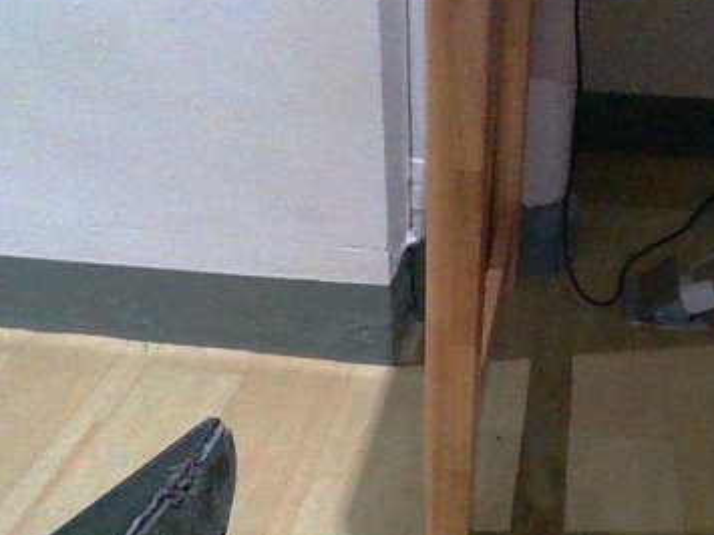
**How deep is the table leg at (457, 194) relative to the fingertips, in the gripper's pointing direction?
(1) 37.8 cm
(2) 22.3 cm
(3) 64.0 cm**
1

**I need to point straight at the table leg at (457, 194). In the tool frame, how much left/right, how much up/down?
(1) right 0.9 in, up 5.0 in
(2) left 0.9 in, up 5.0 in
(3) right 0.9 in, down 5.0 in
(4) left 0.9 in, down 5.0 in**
4

